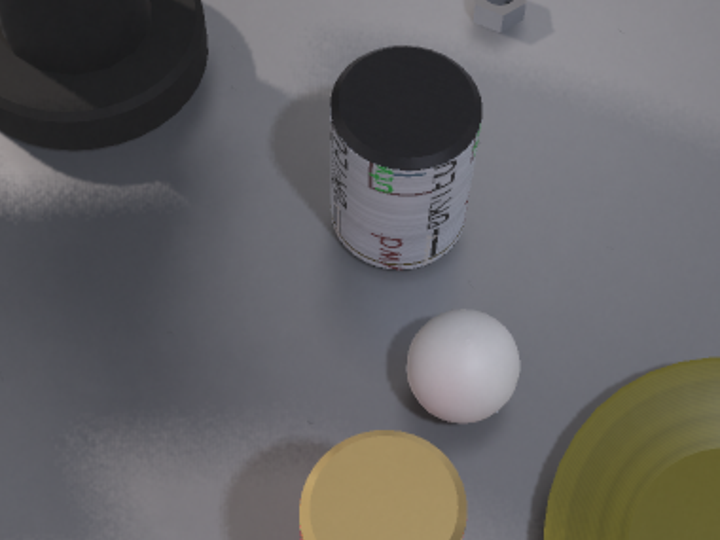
Tell me the distance from the viewpoint to the spot at [74, 177].
71.7cm
Estimate the camera's range to the ball at pixel [463, 366].
60.6cm
Between the spot at [419, 539] and the spot at [429, 114], which is at greater depth?
The spot at [429, 114]
For the log: distance between the spot at [495, 395] and the ball at pixel [463, 366]?
2.3cm
What's the distance to the spot at [46, 395] from the camera position?
65.7cm
